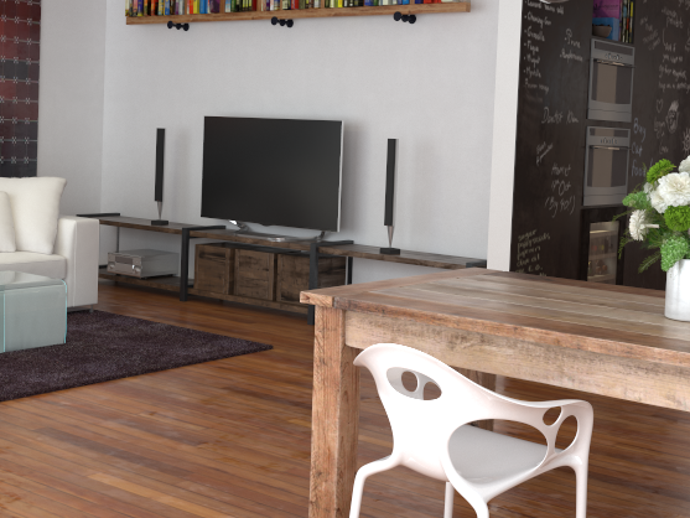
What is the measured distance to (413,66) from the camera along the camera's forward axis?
669 centimetres

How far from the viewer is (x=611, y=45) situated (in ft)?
21.0

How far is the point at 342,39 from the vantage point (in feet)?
23.1

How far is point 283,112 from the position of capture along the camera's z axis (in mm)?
7387

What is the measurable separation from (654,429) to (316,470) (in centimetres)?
197

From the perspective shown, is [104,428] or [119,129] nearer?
[104,428]

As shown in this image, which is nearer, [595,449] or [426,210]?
[595,449]

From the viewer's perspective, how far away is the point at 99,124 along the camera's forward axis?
8.53 metres

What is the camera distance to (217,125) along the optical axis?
24.6 feet

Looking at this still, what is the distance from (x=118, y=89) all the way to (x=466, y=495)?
6.45 m

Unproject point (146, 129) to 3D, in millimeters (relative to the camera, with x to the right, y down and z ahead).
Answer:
(-1485, -973, 8249)

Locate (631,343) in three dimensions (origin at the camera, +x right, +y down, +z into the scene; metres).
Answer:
(0.67, 0.20, 2.58)

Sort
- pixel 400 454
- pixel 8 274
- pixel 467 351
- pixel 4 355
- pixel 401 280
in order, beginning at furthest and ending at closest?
pixel 8 274 → pixel 4 355 → pixel 401 280 → pixel 467 351 → pixel 400 454

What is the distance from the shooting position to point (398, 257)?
21.1 ft

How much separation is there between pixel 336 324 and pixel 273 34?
4566 mm

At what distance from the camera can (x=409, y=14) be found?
257 inches

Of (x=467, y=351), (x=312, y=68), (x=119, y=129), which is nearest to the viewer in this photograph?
(x=467, y=351)

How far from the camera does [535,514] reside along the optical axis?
11.7ft

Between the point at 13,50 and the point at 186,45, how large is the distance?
1224 mm

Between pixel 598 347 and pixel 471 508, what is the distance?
116 cm

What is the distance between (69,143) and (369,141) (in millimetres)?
2640

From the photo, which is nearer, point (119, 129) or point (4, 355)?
point (4, 355)

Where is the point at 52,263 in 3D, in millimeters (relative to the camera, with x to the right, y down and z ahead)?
(-1733, 22, 6596)
